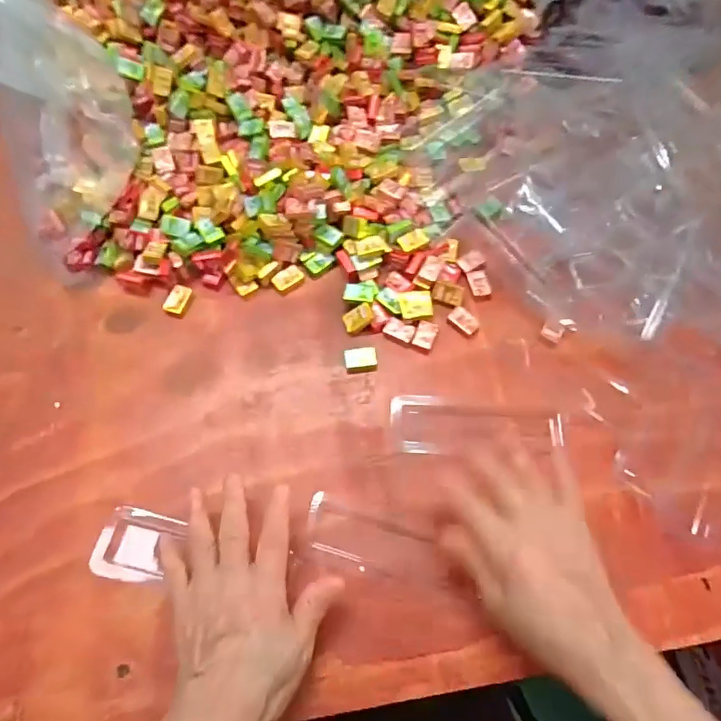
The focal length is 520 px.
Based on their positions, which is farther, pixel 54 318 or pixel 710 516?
pixel 54 318

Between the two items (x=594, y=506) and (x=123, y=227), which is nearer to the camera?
(x=594, y=506)

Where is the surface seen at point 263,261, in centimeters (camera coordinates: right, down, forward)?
(-8.6, -8.7, 45.5)

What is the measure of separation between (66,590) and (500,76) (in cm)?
59.9

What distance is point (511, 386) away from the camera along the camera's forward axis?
428mm

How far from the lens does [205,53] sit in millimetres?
539

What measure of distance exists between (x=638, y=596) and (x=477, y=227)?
1.070ft

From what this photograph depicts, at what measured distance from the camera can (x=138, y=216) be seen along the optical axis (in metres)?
0.46

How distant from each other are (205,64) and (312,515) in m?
0.47

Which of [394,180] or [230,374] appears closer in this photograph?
[230,374]

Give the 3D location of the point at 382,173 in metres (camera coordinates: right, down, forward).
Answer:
(0.020, -0.175, 0.485)

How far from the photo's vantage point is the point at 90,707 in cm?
32.9

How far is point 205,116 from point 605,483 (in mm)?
509

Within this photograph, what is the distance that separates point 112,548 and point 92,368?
0.495 ft

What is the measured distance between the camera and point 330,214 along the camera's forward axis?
46.5 cm

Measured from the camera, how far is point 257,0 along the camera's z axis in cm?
53.4

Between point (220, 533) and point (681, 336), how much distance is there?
0.39 meters

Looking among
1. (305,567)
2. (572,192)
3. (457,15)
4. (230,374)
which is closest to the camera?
(305,567)

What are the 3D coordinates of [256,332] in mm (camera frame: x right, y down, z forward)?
(-90, -24, 445)

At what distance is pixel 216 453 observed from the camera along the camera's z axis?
39.8 cm

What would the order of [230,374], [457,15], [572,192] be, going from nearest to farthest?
[230,374], [572,192], [457,15]

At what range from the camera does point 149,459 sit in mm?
397

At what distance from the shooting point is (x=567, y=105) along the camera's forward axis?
1.668ft
